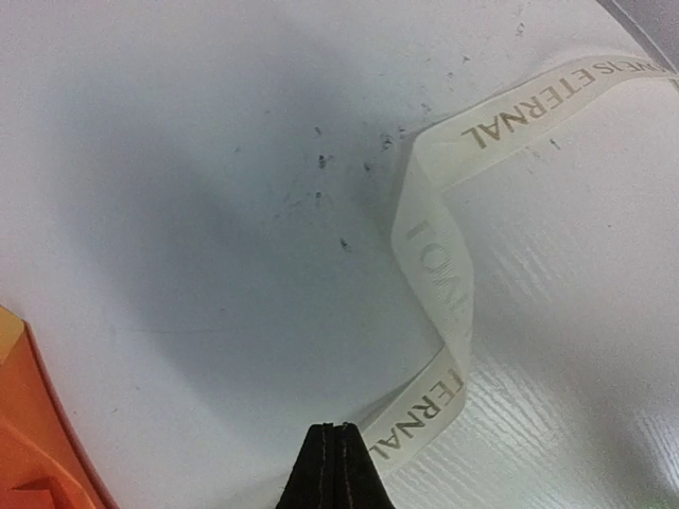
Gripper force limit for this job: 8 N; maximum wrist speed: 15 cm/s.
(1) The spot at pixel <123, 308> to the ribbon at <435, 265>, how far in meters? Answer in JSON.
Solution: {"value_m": 0.146}
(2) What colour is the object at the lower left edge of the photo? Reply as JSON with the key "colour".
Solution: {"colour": "orange"}
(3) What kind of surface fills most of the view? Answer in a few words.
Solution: A scuffed, pale, smooth surface
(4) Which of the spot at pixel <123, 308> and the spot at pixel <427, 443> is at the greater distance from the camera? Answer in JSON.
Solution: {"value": "spot at pixel <123, 308>"}
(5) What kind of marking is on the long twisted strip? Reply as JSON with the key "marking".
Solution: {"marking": "printed capital lettering"}
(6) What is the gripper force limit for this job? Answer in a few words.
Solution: 8 N
